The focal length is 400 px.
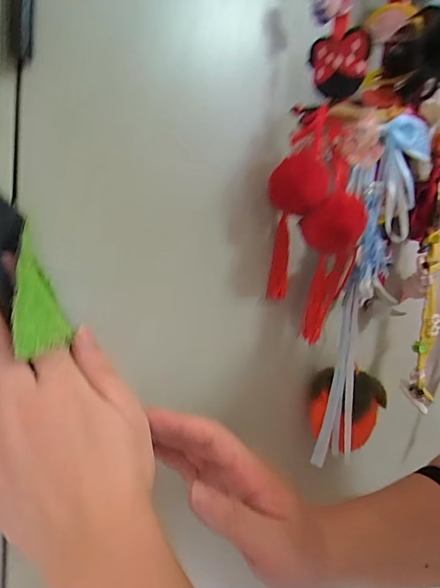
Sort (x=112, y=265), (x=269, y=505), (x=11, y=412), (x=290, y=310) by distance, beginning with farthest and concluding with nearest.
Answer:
(x=290, y=310) > (x=112, y=265) > (x=269, y=505) > (x=11, y=412)

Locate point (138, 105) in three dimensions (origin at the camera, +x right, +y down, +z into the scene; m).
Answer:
(-0.157, -0.364, 0.773)

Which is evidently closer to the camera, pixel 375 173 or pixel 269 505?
pixel 269 505

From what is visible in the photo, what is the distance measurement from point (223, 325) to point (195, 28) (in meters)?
0.416

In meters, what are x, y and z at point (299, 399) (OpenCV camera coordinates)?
(0.088, 0.117, 0.442)

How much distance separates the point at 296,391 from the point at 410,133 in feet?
0.933

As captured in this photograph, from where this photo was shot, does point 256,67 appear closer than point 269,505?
No

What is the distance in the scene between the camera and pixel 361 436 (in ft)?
1.307

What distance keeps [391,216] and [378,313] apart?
0.407 feet

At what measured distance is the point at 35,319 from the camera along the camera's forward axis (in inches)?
9.06

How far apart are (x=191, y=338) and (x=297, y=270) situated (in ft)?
0.420

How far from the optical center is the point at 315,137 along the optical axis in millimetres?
316

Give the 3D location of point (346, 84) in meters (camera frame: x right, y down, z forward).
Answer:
(0.105, -0.175, 0.333)

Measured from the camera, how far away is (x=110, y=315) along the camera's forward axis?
1.273 feet

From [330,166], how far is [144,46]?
42.1 cm

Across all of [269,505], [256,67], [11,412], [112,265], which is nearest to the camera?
[11,412]

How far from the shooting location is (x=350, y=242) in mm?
337

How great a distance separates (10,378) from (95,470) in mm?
71

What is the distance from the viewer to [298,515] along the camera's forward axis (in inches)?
10.41

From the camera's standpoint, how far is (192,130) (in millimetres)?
845

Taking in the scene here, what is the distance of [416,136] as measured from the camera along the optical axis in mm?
385

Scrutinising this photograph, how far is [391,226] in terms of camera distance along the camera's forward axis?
0.396 meters

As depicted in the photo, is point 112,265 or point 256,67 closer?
point 112,265
